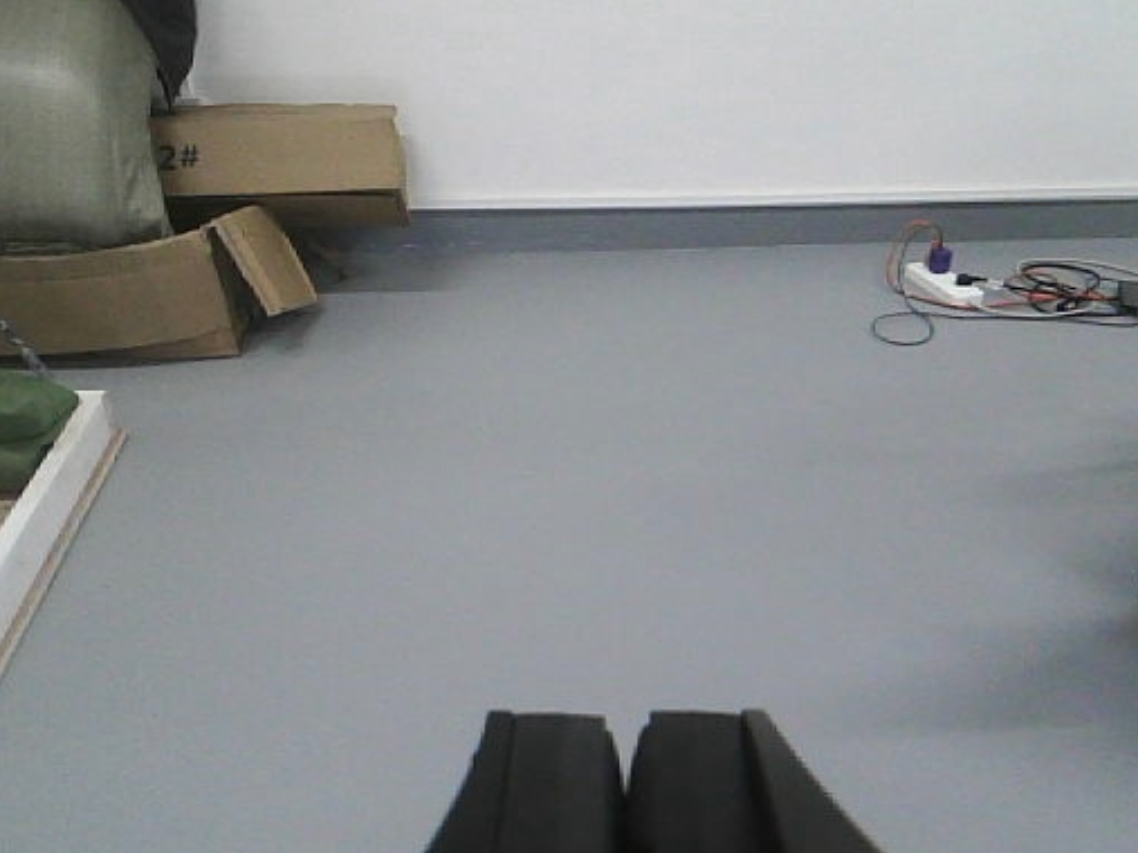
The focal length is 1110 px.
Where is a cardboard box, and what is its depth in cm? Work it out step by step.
Position in the image: (324, 164)
Opposite edges: (280, 106), (280, 221)
Apparent size = 221 - 106 = 115 px
Real size ~ 24.8 cm
Distance from the camera = focal length * real size / apparent size = 1110 * 24.8 / 115 = 239.4 cm
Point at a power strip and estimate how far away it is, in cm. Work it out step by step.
Position in the image: (923, 286)
Opposite edges: (903, 275), (982, 299)
Apparent size = sqrt((982 - 903)**2 + (299 - 275)**2) = 83 px
Real size ~ 19.4 cm
Distance from the camera = focal length * real size / apparent size = 1110 * 19.4 / 83 = 259.4 cm
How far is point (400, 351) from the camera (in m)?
2.289
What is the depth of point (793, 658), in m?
1.512
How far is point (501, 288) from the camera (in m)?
2.574
